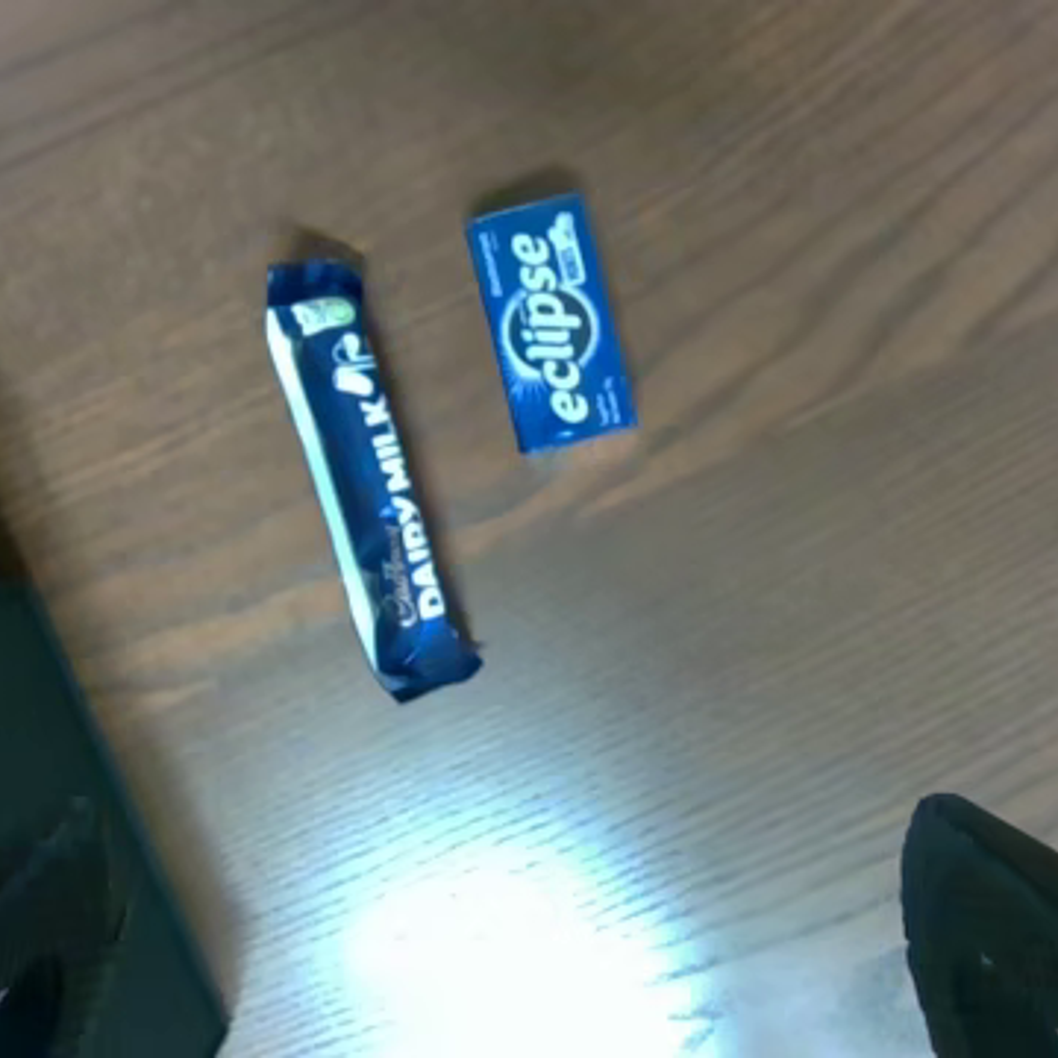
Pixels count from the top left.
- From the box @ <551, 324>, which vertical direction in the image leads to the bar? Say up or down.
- down
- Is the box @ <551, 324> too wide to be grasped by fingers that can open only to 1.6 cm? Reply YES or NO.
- YES
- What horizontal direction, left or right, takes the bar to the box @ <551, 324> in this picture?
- right
